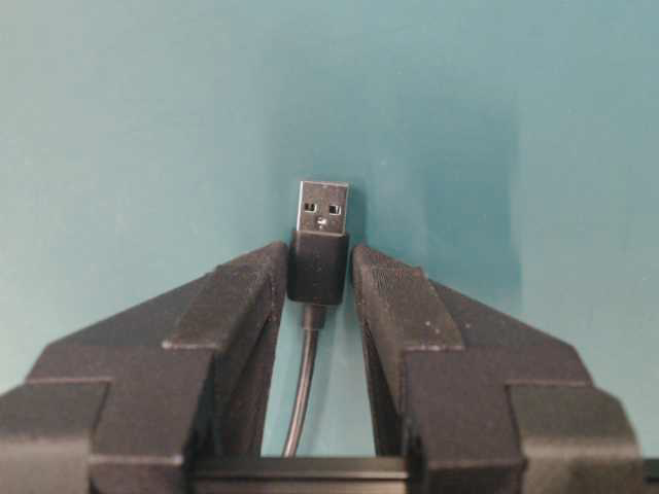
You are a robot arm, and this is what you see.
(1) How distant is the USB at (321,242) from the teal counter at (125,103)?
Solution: roughly 2.2 inches
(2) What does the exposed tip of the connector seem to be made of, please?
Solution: The exposed tip seems to be made of shiny metal.
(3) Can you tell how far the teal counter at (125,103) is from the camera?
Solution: roughly 5.9 inches
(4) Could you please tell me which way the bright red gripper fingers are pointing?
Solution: The gripper fingers are actually dark grey or black rather than bright red, and they point toward the top of the photo.
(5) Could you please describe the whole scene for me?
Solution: Two dark gripper fingers reach in from the bottom of the photo, on either side of a black USB plug with a silver tip. A thin dark cable runs down from the plug between the fingers. The background is a plain blue-green surface with a soft shadow on it.
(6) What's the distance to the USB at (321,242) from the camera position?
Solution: roughly 6.3 inches
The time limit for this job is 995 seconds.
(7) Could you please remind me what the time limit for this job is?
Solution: The time limit for this job is 995 seconds.
